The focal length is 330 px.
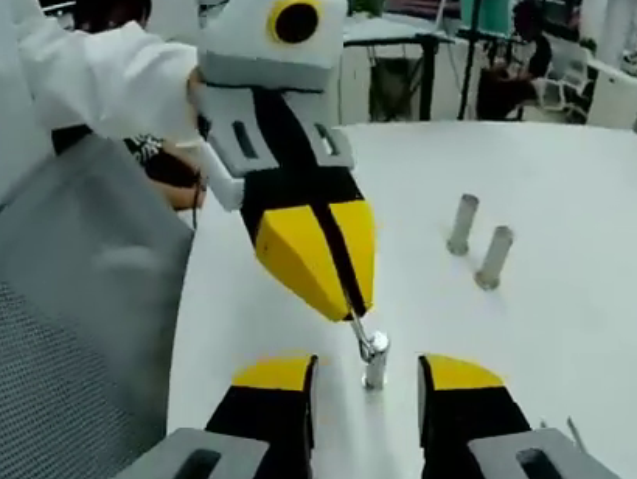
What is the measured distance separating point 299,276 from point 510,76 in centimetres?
241.6

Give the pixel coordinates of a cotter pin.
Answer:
(365, 341)

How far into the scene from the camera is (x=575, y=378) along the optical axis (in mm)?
198

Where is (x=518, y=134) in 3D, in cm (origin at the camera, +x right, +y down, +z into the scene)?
(40.7, -21.0, 56.1)

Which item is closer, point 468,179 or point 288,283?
point 288,283

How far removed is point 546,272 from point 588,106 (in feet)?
11.667

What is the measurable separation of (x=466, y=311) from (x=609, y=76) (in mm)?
3585

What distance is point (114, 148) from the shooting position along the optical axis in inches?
11.70

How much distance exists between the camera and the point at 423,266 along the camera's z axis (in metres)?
0.319

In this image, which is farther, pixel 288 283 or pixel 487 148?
pixel 487 148

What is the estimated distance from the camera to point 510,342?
240 millimetres

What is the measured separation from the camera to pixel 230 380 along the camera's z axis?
9.41 inches

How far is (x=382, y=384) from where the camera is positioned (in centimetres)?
22.7

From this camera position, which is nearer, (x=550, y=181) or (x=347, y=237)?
(x=347, y=237)

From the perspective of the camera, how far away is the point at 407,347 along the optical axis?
0.252 meters

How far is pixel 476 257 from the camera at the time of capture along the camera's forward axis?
32.1 cm

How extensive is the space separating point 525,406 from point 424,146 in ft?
1.428

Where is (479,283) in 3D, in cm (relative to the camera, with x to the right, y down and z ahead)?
(15.5, 4.6, 29.2)
